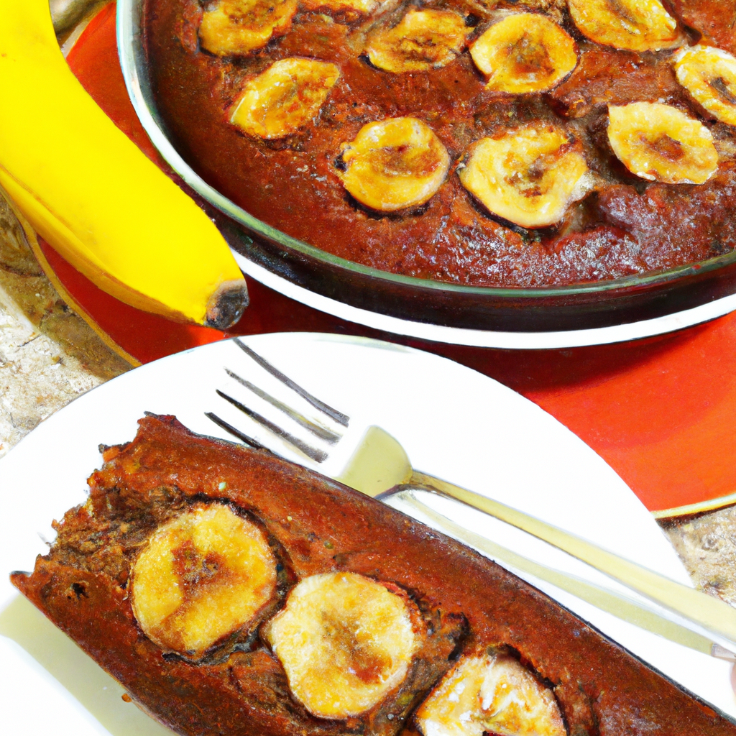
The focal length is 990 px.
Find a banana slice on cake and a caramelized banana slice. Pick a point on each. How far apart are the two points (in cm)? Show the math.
Banana slice on cake: pixel (201, 580), depth ≈ 20.7 cm
Caramelized banana slice: pixel (342, 643), depth ≈ 20.1 cm
Offset across the image ≈ 3.2 cm
Depth offset = 20.7 - 20.1 = 0.6 cm
Distance = sqrt(offset across the image^2 + depth offset^2) = sqrt(3.2^2 + 0.6^2) = 3.3 cm
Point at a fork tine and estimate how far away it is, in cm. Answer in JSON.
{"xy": [288, 410], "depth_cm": 24.8}
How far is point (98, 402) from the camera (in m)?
0.246
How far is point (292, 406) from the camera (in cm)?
24.8
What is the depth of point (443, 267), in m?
0.248
